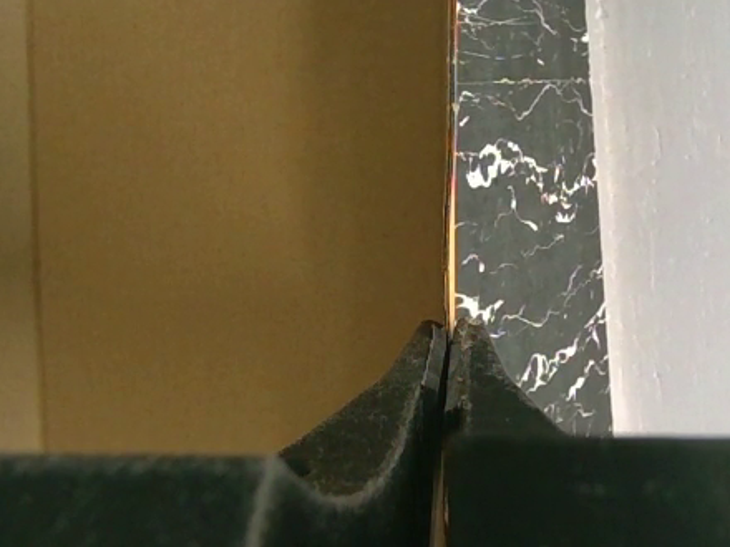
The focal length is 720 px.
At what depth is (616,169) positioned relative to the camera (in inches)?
23.24

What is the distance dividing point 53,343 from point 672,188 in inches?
19.72

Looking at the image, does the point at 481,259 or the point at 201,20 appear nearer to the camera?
the point at 201,20

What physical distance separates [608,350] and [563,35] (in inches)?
10.84

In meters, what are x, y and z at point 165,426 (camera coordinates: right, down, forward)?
(-0.049, 0.038, 0.191)

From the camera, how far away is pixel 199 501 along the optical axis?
0.03m

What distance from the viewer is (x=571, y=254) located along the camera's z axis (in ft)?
1.79

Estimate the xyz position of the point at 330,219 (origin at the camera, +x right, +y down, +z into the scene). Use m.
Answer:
(-0.007, -0.013, 0.170)

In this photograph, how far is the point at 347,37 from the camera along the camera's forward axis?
0.17 m

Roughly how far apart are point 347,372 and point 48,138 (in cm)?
10.1

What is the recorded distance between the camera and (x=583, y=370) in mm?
575

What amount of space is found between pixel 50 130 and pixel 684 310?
52.6cm

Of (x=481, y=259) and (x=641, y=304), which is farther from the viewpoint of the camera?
(x=641, y=304)

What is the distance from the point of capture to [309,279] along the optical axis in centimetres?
17.3

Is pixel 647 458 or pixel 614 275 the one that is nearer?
pixel 647 458

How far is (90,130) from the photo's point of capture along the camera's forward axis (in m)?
0.19

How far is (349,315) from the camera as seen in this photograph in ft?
0.55

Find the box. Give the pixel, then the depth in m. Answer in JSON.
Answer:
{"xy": [196, 146], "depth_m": 0.183}
